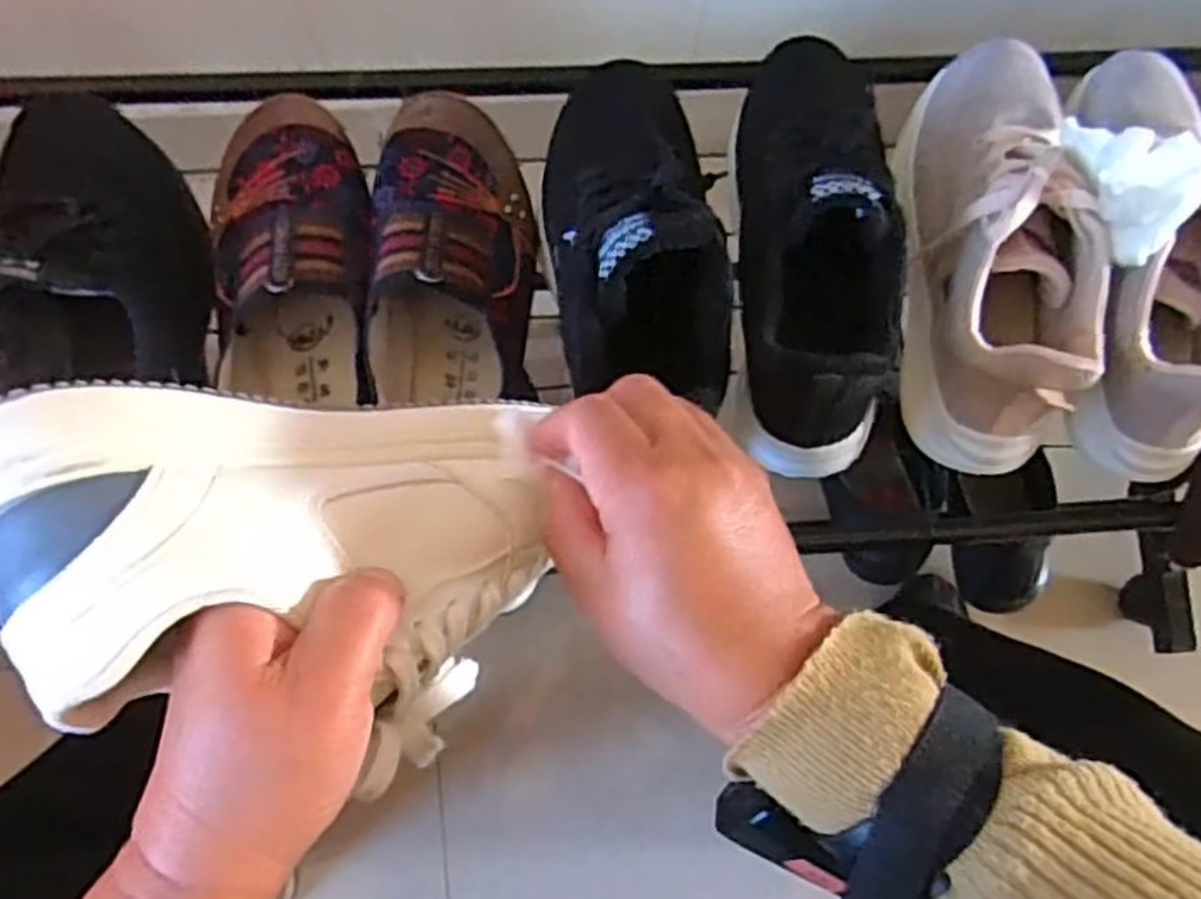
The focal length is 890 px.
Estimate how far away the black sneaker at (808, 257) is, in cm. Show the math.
Edges: (811, 36), (825, 479)
True size parallel to the image plane ≈ 22.9 cm
Size in pixels = √((825 - 811)² + (479 - 36)²) = 443 px
Distance from the camera = focal length · true size / size in pixels = 890 · 22.9 / 443 = 46.0 cm
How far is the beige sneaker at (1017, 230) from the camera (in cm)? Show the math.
Edges: (998, 37), (1003, 475)
True size parallel to the image plane ≈ 23.8 cm
Size in pixels = √((1003 - 998)² + (475 - 37)²) = 438 px
Distance from the camera = focal length · true size / size in pixels = 890 · 23.8 / 438 = 48.4 cm
